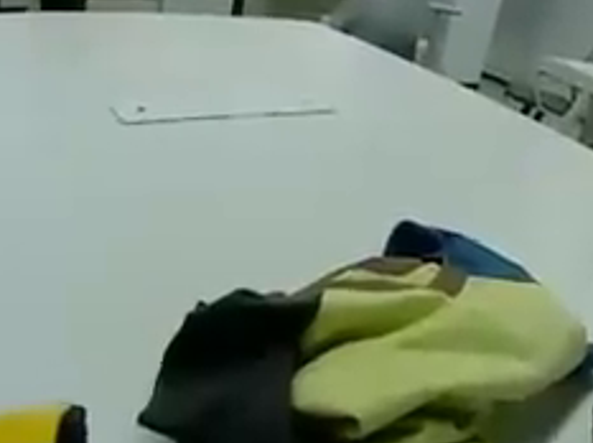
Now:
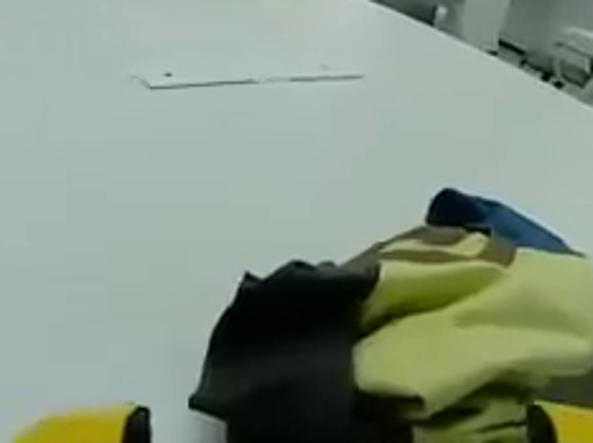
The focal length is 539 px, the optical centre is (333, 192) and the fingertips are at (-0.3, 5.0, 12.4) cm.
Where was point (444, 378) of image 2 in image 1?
[380, 399]
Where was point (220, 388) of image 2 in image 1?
[168, 407]
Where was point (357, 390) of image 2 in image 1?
[294, 411]
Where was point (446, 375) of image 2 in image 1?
[382, 397]
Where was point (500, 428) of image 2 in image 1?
out of view
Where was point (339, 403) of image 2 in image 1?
[280, 423]
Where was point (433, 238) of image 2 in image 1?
[385, 267]
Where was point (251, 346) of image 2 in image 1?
[198, 368]
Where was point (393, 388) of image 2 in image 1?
[327, 409]
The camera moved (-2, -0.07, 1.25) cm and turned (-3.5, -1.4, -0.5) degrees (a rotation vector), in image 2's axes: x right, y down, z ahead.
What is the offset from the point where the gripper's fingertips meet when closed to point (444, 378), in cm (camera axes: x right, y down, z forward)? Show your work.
In image 1: (380, 399)
Lens distortion: too large to triangulate
Depth ≈ 19.7 cm
Right of the camera ≈ 4.3 cm
Down from the camera ≈ 7.2 cm
From the fingertips = (right, down, depth) − fingertips = (4.3, 7.2, 19.7) − (-0.3, 5.0, 12.4) = (4.6, 2.2, 7.3) cm
Is that point where the fingertips would close? no
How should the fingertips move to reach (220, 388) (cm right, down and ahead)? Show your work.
In image 1: (168, 407)
Lens distortion: too large to triangulate
Depth ≈ 19.6 cm
Right of the camera ≈ -4.4 cm
Down from the camera ≈ 7.6 cm
From the fingertips = (right, down, depth) − fingertips = (-4.4, 7.6, 19.6) − (-0.3, 5.0, 12.4) = (-4.1, 2.6, 7.2) cm
Is that point where the fingertips would close? no
